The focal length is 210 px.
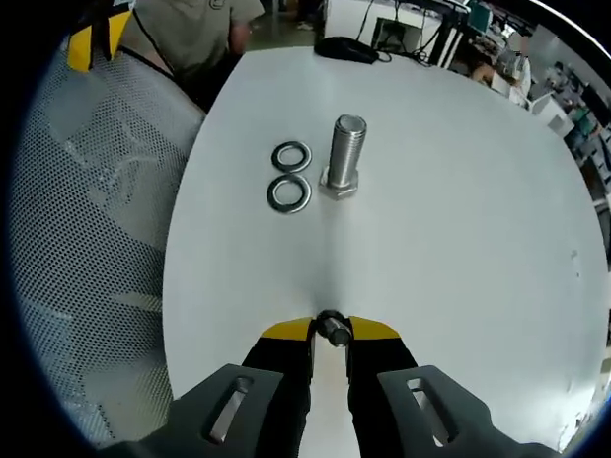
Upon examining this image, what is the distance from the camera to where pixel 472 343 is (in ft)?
0.38

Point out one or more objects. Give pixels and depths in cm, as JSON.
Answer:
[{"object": "stud", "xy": [344, 155], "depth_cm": 12.5}, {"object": "washers", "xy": [289, 177], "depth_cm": 17.3}]

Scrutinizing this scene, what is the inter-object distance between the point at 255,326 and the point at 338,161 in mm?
127

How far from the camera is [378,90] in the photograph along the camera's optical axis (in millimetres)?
227

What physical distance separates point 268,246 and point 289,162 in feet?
0.26

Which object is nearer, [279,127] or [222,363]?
[222,363]

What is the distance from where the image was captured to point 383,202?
0.16m

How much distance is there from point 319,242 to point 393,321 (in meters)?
0.08

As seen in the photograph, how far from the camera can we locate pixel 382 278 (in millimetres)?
142

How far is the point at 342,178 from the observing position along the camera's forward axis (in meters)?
0.15

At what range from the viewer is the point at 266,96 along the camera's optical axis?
0.22 metres

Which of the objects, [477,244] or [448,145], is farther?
[448,145]

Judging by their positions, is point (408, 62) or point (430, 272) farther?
point (408, 62)

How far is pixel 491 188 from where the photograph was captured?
0.556 feet

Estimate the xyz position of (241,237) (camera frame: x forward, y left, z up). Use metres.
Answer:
(0.157, 0.050, -0.007)

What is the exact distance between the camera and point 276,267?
0.15 m

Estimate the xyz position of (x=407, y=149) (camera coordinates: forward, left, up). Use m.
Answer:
(0.186, -0.104, 0.082)

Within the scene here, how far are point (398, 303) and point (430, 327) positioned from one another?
36 mm
